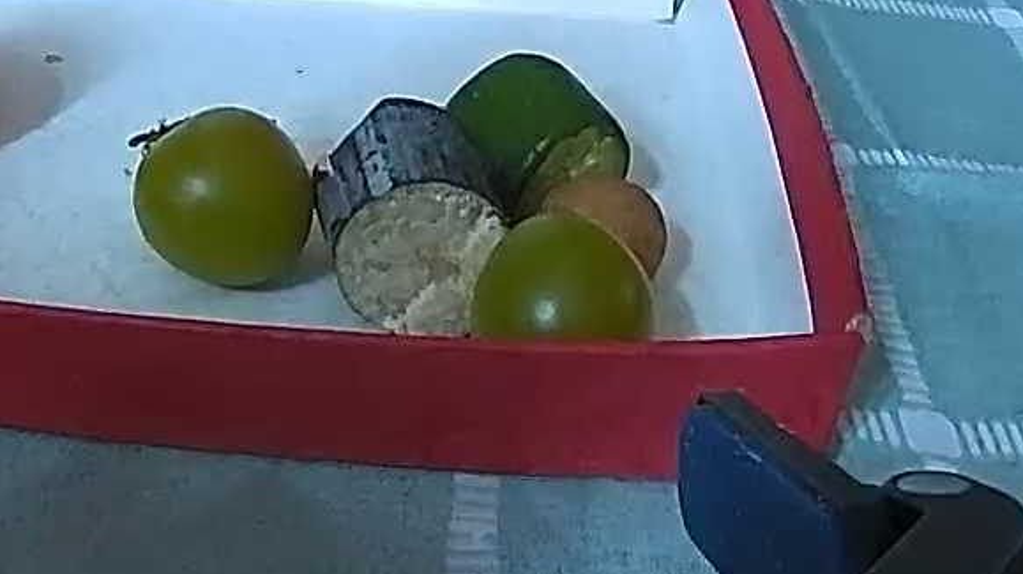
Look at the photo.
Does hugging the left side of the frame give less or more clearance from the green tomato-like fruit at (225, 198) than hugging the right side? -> Less.
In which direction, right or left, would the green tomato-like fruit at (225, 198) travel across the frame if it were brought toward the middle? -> Right.
